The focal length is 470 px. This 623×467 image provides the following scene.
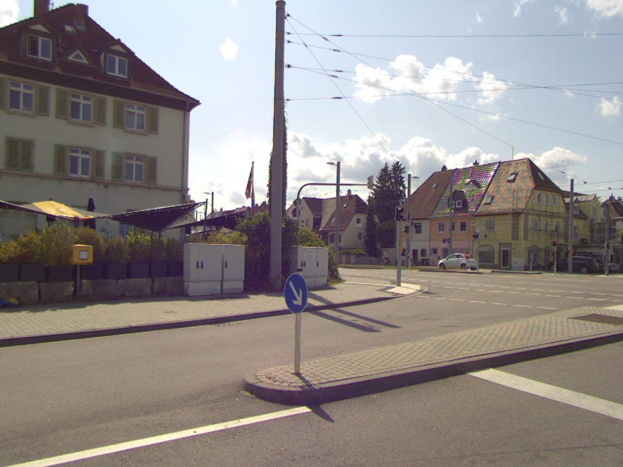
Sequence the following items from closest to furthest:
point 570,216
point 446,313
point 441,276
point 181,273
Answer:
1. point 446,313
2. point 181,273
3. point 441,276
4. point 570,216

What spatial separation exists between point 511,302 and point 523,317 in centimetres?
397

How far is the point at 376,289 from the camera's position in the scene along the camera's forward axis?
53.9 ft

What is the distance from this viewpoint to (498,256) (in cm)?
5520

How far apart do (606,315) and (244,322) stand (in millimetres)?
7054

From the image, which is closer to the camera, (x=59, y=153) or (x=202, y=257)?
(x=202, y=257)

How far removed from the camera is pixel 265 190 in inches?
733

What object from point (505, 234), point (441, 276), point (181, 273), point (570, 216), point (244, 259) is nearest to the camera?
point (181, 273)

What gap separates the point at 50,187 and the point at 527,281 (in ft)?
80.0

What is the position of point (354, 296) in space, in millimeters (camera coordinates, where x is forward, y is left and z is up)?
(13667, -1238, -1779)

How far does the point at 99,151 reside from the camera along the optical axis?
86.4 feet

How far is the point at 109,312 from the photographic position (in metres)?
9.55

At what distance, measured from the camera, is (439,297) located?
14.1 metres

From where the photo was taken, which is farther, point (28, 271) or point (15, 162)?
point (15, 162)

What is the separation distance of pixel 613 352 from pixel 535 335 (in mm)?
996

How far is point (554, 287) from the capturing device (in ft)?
59.6

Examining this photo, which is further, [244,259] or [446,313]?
[244,259]

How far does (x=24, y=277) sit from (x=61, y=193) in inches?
638

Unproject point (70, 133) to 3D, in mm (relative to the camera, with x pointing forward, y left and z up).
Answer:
(25388, 13568, 5389)

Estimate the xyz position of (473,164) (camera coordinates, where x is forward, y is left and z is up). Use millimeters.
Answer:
(63545, -21050, 8616)

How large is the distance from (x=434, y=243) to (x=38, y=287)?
2198 inches

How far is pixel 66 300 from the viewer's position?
36.2 ft

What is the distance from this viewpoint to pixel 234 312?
10.3 meters
